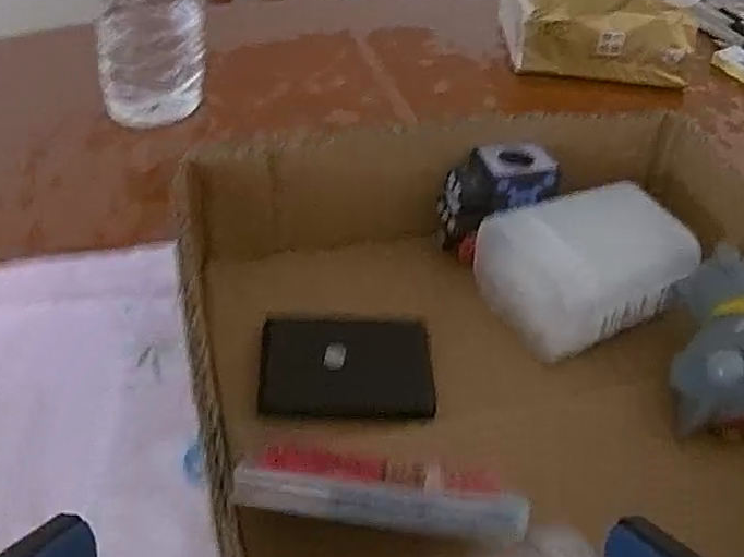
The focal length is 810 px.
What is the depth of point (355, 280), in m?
0.363
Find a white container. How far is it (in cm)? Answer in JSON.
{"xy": [579, 266], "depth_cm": 31.3}
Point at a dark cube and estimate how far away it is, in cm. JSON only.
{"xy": [498, 184], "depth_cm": 34.4}
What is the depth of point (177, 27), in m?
0.436
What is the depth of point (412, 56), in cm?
54.9
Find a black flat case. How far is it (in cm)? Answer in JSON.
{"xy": [350, 370], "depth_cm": 31.1}
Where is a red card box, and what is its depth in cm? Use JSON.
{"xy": [378, 484], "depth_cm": 26.2}
